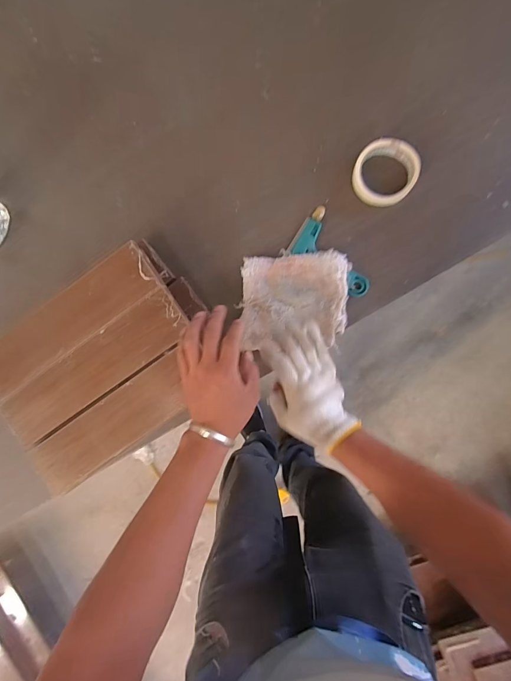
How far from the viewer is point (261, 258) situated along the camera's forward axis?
53.7 cm

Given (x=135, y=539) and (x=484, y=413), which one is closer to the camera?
(x=135, y=539)

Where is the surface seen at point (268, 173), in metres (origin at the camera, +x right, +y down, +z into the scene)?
(0.021, -0.271, 0.551)

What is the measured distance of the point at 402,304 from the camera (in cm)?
115.7

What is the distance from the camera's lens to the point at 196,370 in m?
0.42

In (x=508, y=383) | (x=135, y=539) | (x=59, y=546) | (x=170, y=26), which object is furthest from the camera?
(x=59, y=546)

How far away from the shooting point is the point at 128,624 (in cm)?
31.6

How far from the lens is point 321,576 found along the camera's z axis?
53.2 centimetres

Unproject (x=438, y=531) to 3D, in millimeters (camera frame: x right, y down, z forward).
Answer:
(190, 199, 352)

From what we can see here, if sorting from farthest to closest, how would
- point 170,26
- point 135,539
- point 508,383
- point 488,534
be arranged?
point 508,383
point 170,26
point 135,539
point 488,534

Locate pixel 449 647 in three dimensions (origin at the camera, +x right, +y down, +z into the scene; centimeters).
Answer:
(50.3, 79.5, 87.5)

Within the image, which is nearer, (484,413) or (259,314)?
(259,314)

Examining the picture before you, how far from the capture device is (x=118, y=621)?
1.029 feet

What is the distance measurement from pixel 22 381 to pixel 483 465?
54.27 inches

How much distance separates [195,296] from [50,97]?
41.7 cm

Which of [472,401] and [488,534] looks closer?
[488,534]

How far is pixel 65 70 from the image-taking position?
1.863 feet

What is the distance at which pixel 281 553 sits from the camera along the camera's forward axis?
1.932 feet

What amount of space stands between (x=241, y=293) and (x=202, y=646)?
1.704 feet

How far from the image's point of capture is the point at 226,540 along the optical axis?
591 millimetres

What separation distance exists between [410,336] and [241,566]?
0.92m

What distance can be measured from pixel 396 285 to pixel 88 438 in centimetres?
54.6

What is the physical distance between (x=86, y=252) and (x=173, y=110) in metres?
0.28
